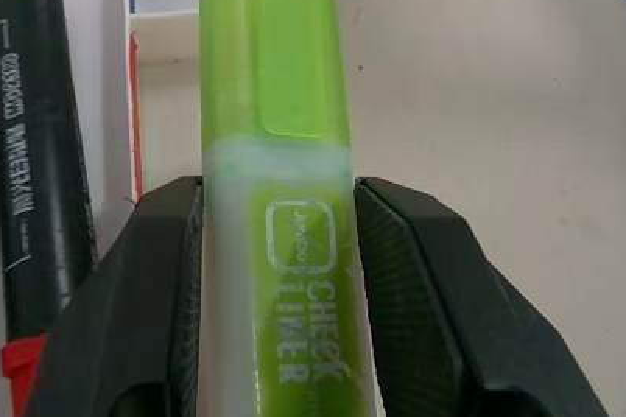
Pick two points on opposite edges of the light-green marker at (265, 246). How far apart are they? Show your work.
Real span ≈ 2.1 cm
Edge pixels: (209, 250), (353, 242)
Span in the image = √((353 − 209)² + (250 − 242)²) = 144 px
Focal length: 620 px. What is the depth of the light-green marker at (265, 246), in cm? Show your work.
Depth = focal length × real span / span in the image = 620 × 2.1 / 144 = 9.0 cm
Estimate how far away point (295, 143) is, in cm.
9.6
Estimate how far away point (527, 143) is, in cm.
14.2
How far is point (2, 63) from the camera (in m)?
0.138
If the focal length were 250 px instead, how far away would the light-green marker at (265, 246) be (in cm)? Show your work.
Depth = focal length × real span / span in the image = 250 × 2.1 / 144 = 3.6 cm
